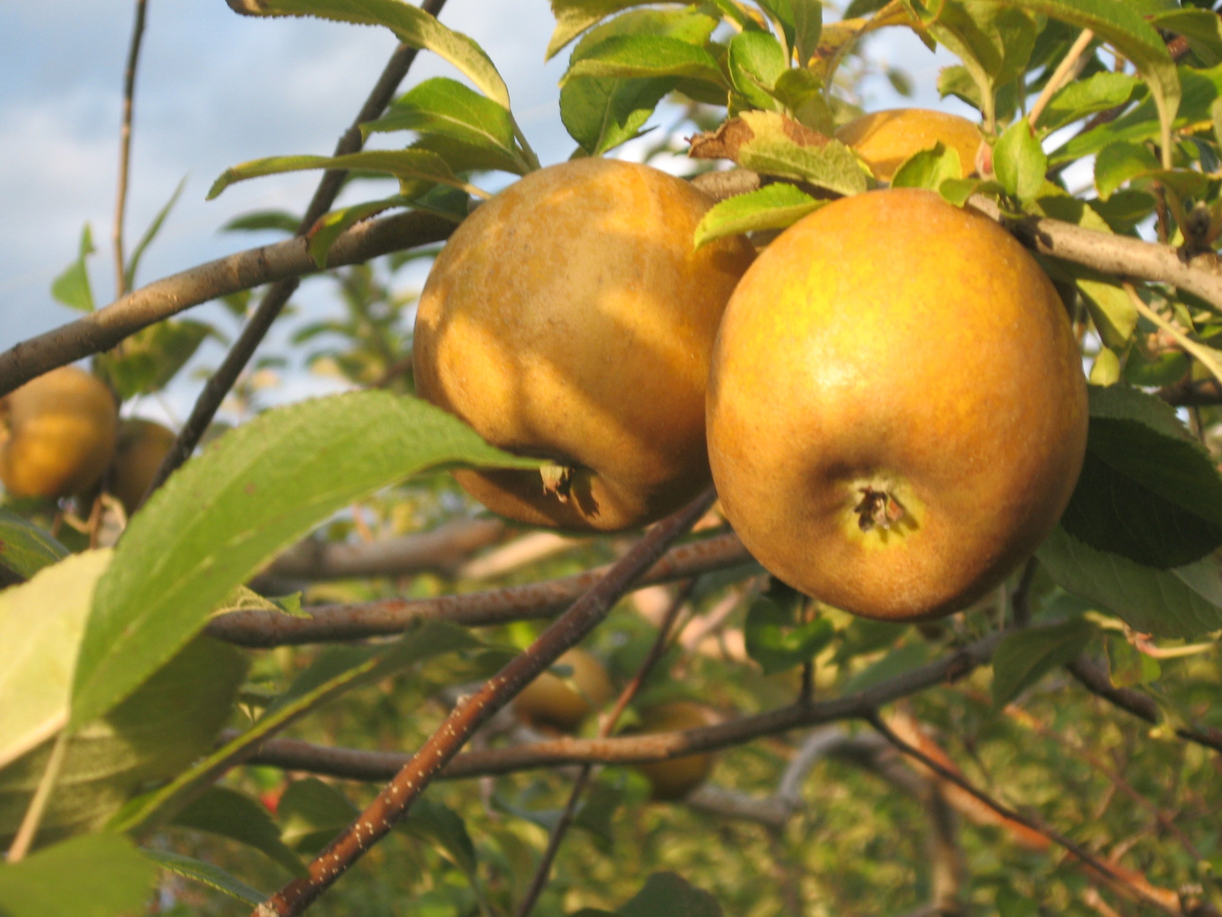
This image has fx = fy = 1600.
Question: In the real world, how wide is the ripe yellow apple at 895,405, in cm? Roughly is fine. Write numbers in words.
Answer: Seven centimetres.

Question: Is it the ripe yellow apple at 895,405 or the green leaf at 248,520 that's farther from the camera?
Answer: The ripe yellow apple.

